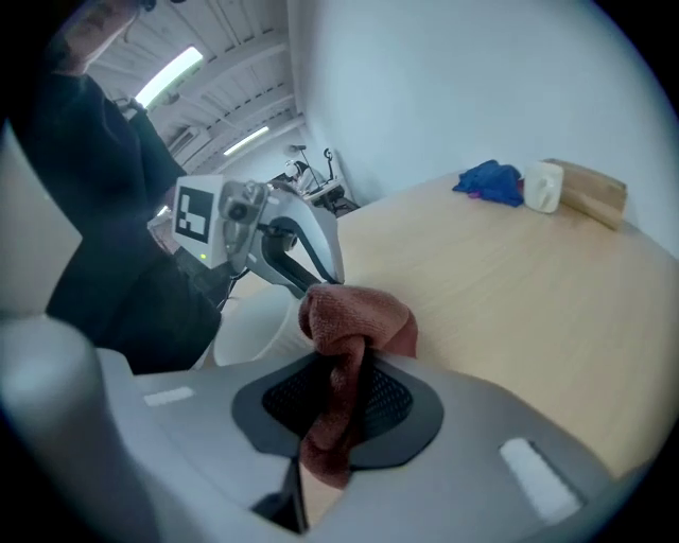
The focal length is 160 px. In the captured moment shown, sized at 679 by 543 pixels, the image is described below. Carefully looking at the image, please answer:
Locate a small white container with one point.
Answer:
[545, 187]

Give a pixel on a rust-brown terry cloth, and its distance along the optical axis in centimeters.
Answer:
(355, 319), 9.2 centimeters

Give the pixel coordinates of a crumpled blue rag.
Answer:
(489, 178)

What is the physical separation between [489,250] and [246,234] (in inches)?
13.63

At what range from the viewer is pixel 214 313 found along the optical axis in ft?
1.107

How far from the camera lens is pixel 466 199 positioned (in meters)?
0.337

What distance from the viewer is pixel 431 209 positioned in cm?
36.4

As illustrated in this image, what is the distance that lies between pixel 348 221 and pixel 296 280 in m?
0.380

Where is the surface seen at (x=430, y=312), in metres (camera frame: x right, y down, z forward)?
(0.111, 0.052, 0.184)

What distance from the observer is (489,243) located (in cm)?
21.4

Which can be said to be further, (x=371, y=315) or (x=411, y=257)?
(x=411, y=257)

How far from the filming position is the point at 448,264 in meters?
0.224

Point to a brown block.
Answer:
(592, 191)

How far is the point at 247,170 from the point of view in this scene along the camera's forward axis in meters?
3.596

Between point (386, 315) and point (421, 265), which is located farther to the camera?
point (421, 265)

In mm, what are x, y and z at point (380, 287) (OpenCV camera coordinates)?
(60, 26, 247)

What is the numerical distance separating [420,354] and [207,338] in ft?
1.372

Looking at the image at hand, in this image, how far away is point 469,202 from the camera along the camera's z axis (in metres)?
0.324

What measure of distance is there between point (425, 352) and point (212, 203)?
27.1 cm

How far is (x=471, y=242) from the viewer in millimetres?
233

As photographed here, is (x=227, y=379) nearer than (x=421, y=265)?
Yes
